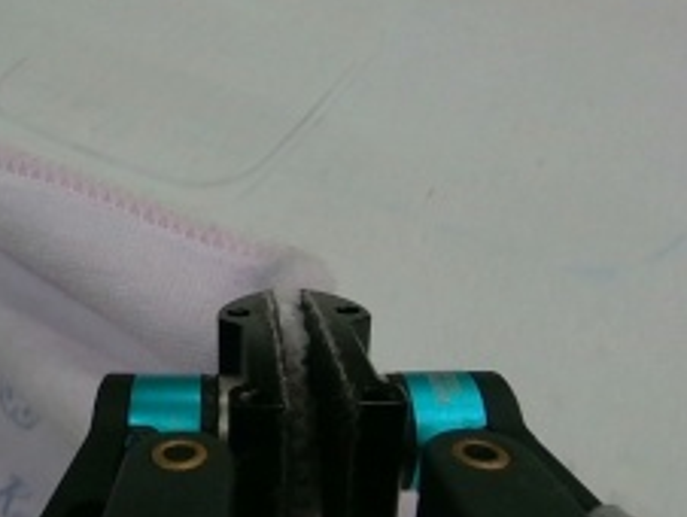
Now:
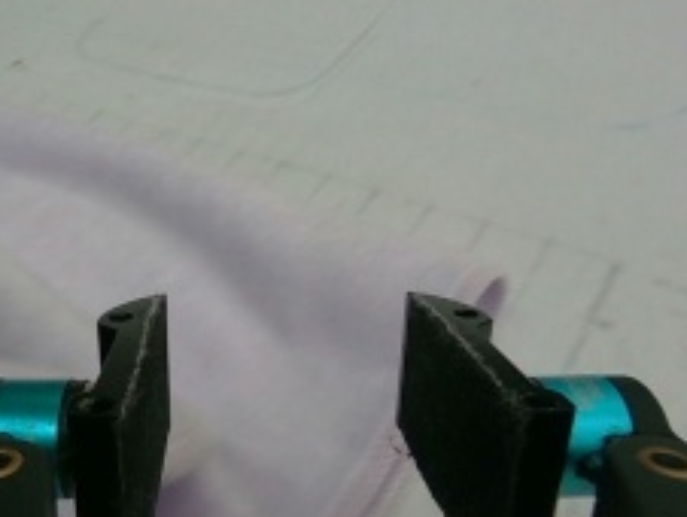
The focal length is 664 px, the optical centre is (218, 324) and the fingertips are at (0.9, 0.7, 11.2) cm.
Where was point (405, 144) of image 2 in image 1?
[346, 271]
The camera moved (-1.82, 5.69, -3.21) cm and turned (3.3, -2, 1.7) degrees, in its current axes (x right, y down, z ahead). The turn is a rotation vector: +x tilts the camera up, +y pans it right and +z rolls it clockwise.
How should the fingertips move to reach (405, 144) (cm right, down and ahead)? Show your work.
Same point in image 1: (346, 271)
Lens distortion: small
With the camera's turn undone = (346, 271) rotated by (-3.3, 2, -1.7) degrees = (369, 305)
Shift in y = 305 - 144 = 161 px
Pixels from centre = 305 - 324 = -19 px
Depth = (focal length * move down - pixels from centre * move ahead) / shift = (664 * 5.69 - (-19) * (-3.21)) / 161 = (3778.16 - 60.99) / 161 = 3717.17 / 161 = 23.1 cm
Right of the camera = (x - centre x) * depth / focal length = (405 - 218) * 23.1 / 664 = 6.5 cm
Down from the camera = (y - centre y) * depth / focal length = (144 - 324) * 23.1 / 664 = -6.3 cm
From the fingertips = (right, down, depth) - fingertips = (6.5, -6.3, 23.1) - (0.9, 0.7, 11.2) = (5.6, -7.0, 11.9) cm
Between the fingers? no
